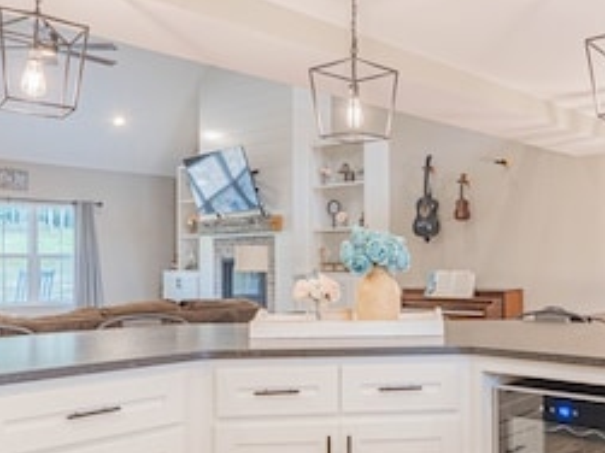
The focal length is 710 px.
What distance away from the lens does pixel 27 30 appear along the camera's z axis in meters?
5.43

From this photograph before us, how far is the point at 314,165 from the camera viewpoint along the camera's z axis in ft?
29.8

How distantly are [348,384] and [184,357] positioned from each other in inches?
20.0

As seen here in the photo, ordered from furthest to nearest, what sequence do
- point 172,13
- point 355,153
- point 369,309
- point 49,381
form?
1. point 355,153
2. point 172,13
3. point 369,309
4. point 49,381

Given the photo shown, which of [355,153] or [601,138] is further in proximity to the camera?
[355,153]

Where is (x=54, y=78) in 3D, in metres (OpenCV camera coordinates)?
(-2.72, -1.69, 9.12)

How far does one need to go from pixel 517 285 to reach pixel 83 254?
6435 mm

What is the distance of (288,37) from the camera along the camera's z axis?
375cm

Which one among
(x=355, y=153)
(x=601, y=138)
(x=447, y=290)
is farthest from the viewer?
(x=355, y=153)

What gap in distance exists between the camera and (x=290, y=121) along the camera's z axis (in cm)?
909

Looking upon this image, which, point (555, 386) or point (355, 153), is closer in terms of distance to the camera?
point (555, 386)

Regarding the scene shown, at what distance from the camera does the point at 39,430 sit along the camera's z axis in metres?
2.03

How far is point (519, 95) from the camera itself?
204 inches

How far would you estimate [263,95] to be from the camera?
9.44 m

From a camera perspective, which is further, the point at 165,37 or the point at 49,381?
the point at 165,37

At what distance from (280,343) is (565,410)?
0.94m

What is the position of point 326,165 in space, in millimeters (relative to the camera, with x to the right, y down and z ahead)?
(370, -764, 9142)

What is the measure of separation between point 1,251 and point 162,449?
9.18 metres

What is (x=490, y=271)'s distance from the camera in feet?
24.5

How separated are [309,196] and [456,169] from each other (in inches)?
76.8

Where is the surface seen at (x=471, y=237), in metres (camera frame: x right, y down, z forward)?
(1.90, 0.12, 7.70)

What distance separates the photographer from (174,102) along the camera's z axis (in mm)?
10433

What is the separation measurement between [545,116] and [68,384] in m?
4.35
